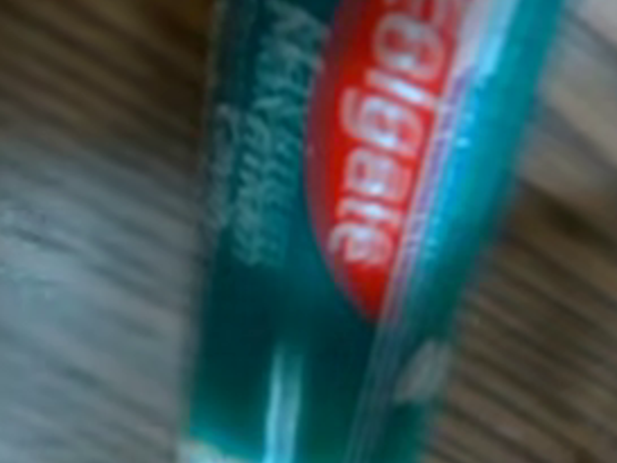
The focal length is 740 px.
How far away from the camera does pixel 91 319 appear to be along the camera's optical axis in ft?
0.256

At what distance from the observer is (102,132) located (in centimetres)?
6.7

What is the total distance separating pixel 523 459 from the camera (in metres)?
0.095

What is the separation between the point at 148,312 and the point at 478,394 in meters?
0.039

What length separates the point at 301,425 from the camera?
0.061m

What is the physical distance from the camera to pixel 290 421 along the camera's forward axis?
61 mm

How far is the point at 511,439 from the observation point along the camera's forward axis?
3.66 inches

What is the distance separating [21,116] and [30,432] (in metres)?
0.043

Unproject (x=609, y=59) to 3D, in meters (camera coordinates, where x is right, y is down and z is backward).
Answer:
(0.025, -0.015, -0.068)

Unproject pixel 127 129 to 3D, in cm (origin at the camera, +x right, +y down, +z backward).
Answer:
(-1.7, -0.9, -6.7)

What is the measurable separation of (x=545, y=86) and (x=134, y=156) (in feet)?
0.122

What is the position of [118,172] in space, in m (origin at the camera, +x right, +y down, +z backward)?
(-0.018, -0.006, -0.069)

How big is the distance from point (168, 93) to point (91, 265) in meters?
0.021

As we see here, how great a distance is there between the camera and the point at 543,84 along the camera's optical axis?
68 mm

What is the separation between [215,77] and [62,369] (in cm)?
3.9

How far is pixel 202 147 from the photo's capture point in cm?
6.8

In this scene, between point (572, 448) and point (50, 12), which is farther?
point (572, 448)

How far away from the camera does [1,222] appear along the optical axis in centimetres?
7.1
